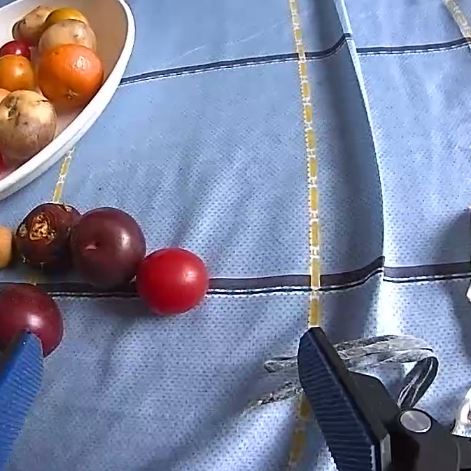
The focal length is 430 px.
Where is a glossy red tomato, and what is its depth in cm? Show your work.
Location: (171, 280)
Opposite edges: (137, 283), (209, 278)
Span in pixels = √((209 − 137)² + (283 − 278)²) = 72 px
Physical span ≈ 3.3 cm
Depth = focal length × physical span ÷ span in pixels = 430 × 3.3 ÷ 72 = 19.7 cm
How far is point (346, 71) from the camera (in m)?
0.246
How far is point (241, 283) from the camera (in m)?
0.206
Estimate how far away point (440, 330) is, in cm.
16.5
